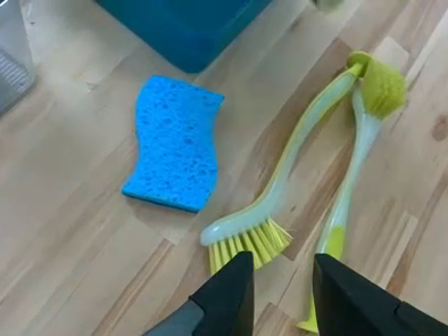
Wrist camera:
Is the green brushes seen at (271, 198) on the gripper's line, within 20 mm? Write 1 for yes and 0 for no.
0
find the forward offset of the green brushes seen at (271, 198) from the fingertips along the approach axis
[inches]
7.6 in.
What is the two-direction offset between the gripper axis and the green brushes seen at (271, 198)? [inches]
Right by 0.1 in; down by 1.6 in.
